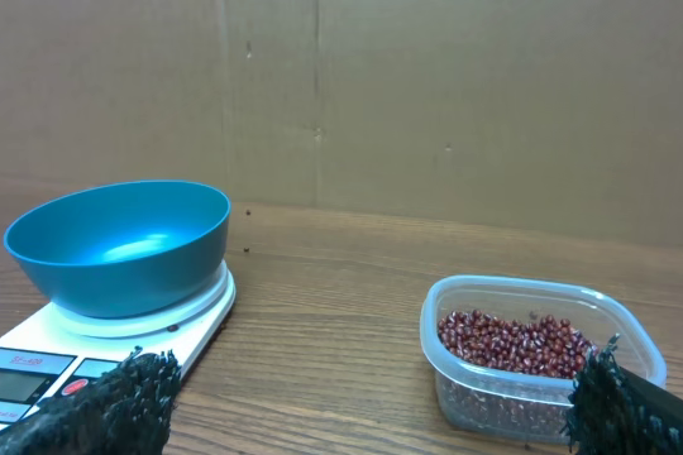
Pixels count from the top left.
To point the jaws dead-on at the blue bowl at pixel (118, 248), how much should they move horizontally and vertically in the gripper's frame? In the gripper frame, pointing the fingers straight at the blue bowl at pixel (118, 248) calls for a shift of 26.4 cm to the left and 11.9 cm down.
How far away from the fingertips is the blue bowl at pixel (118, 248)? The blue bowl is 40.9 cm away.
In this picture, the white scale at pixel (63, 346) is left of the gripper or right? Left.
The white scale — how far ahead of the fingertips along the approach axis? 17.6 cm or so.
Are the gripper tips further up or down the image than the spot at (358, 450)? The gripper tips are further up in the image.
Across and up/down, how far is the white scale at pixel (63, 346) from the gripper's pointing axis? You'd move 24.8 cm to the left and 14.7 cm down.
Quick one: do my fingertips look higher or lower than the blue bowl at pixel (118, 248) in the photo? In the photo, the fingertips appear lower than the blue bowl at pixel (118, 248).
